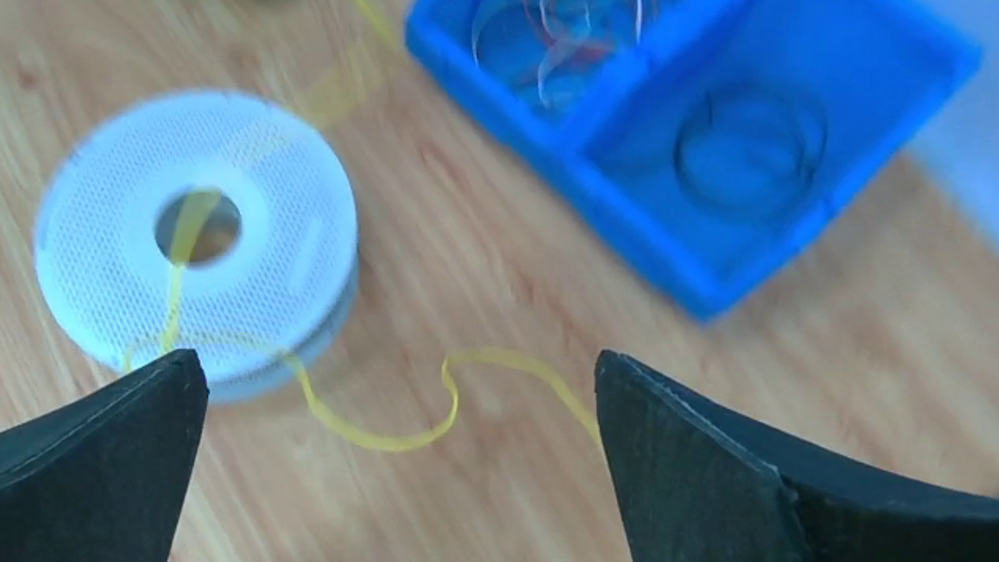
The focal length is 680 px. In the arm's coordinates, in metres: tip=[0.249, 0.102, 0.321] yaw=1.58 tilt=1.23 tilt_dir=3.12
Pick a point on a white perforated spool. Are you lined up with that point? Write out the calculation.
White perforated spool: at (199, 139)
Where the gripper would land, going straight down: (359, 483)
Error right in the image: about -0.111 m
Error up in the image: about 0.213 m
Image right, in the arm's axes = (cos(yaw), sin(yaw)) = (cos(1.58), sin(1.58)) = (-0.009, 1.000)
Image up, in the arm's axes = (-sin(yaw), cos(yaw)) = (-1.000, -0.009)
Move = error right * image right + error up * image up = -0.111 * (-0.009, 1.000) + 0.213 * (-1.000, -0.009) = (-0.212, -0.113) m
Goal = tip + move = (0.249, 0.102) + (-0.212, -0.113) = (0.037, -0.011) m
Length of the move = sqrt((-0.212)^2 + (-0.113)^2) = 0.240 m
Lined up (within 0.02 m)? 0.240 >= 0.02, so no
